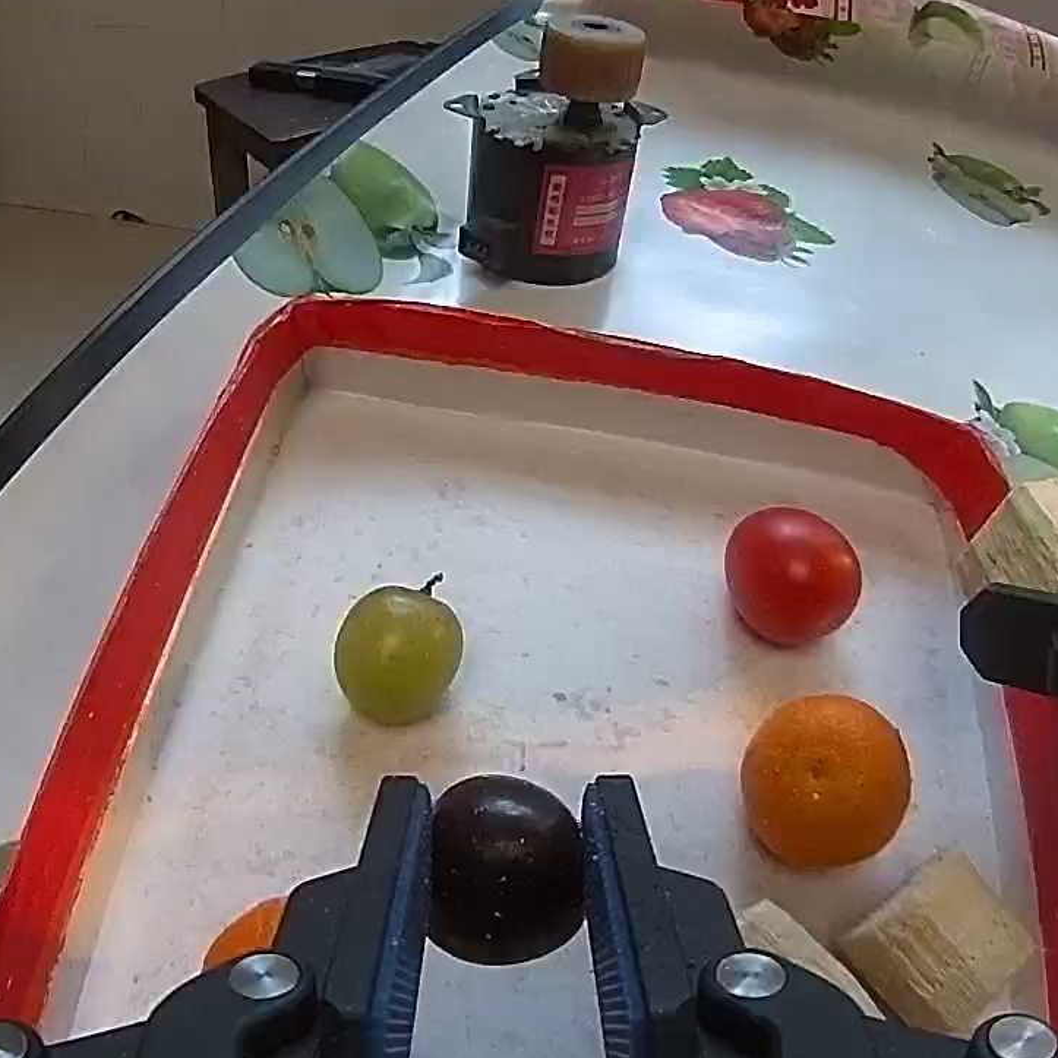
Going from the top of the image toward the bottom, which do you get to later: the green grape-like fruit at x=397, y=644 or the dark purple round fruit at x=511, y=902?
the dark purple round fruit
Does `assert z(the dark purple round fruit at x=511, y=902) >= z(the green grape-like fruit at x=397, y=644)` pass, with z the distance along the camera's optical axis?
no
Suppose you skip the green grape-like fruit at x=397, y=644 except when it is nearer the camera than the dark purple round fruit at x=511, y=902. Do you skip the green grape-like fruit at x=397, y=644?
yes
